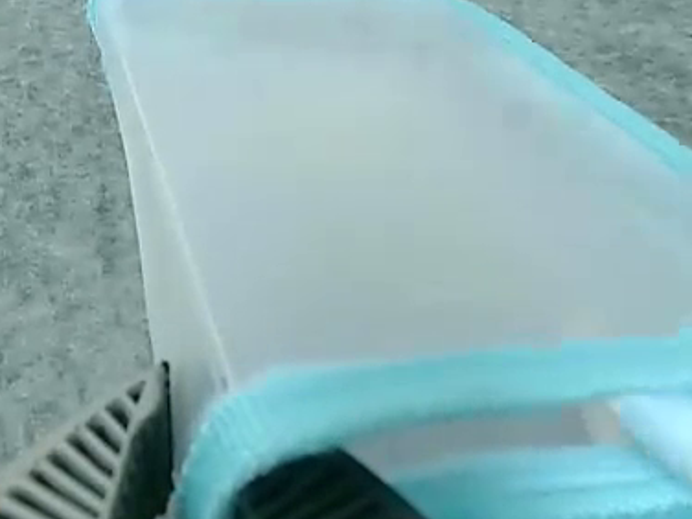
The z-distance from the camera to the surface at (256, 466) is 10 cm.
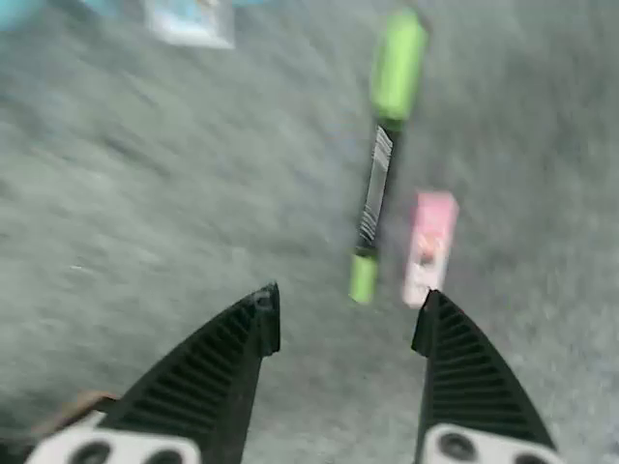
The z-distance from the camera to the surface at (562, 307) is 25 cm.
